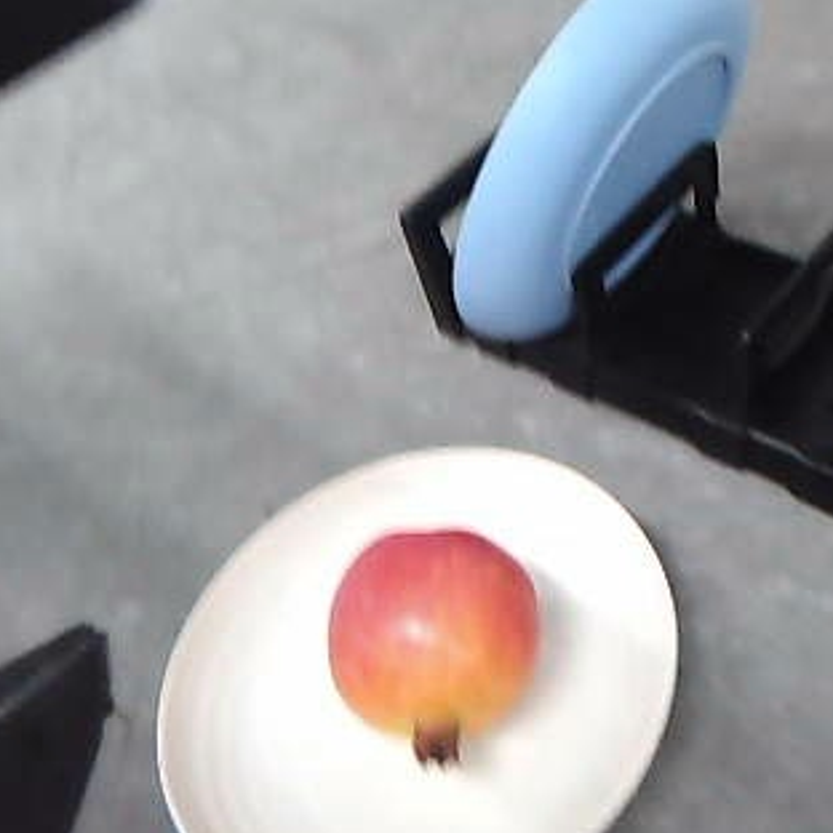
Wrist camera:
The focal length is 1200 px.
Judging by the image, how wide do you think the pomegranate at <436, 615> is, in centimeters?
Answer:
7.6 cm.
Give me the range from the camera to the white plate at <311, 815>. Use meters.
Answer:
0.441 m.
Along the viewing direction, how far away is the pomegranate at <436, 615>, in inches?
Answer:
16.2 in.
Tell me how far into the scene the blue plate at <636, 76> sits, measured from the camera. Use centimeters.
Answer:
45.9 cm.
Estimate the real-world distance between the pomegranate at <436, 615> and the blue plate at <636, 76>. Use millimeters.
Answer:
213 mm.
